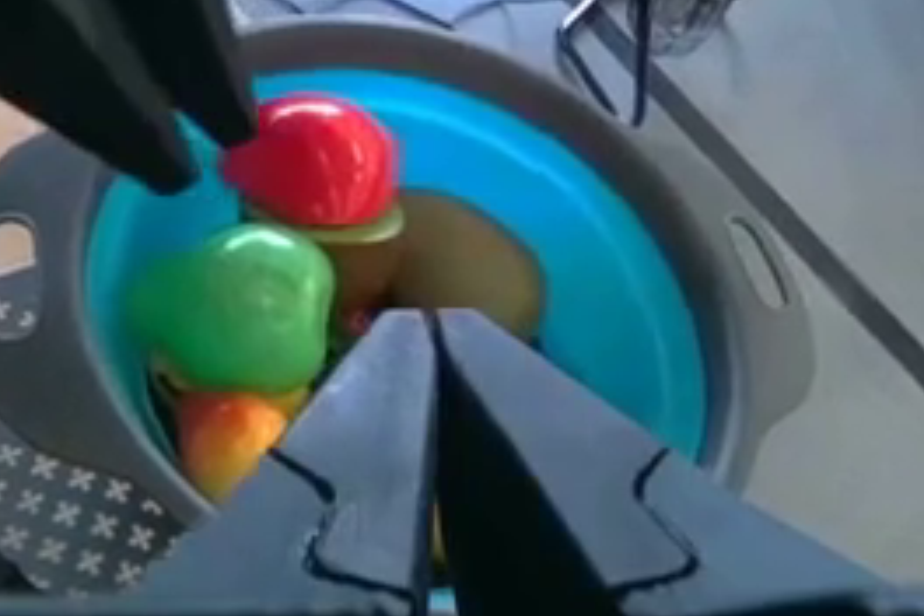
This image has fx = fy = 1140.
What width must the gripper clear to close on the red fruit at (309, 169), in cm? 5.3
